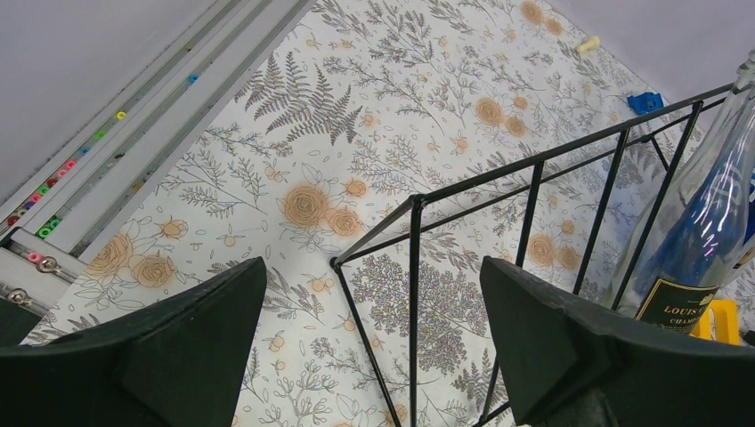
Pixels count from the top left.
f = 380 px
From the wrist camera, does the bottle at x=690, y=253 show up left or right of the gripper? right
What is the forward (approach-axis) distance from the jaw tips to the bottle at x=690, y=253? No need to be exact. 11 centimetres
